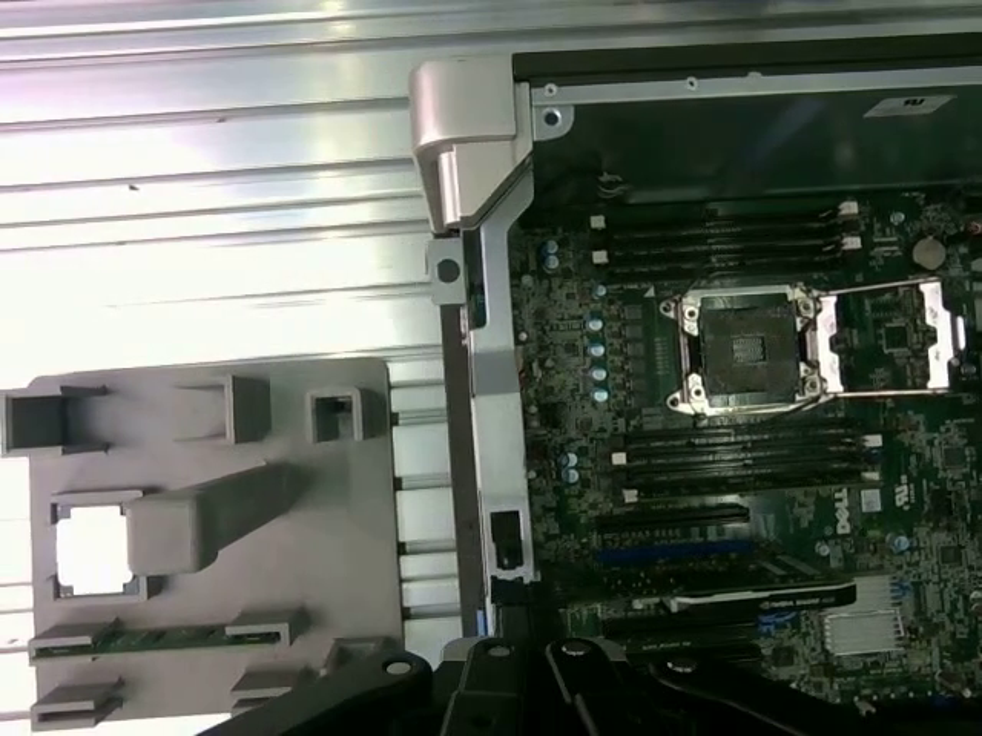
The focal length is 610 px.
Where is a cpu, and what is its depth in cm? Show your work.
Pixel: (95, 548)
Edges: (88, 507), (97, 594)
Size in the image = sqrt((97 - 88)**2 + (594 - 507)**2) = 87 px
Physical size ~ 5.0 cm
Depth = focal length * physical size / size in the image = 610 * 5.0 / 87 = 35.1 cm
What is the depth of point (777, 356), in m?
0.36
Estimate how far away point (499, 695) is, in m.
0.10
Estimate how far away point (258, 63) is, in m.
0.38
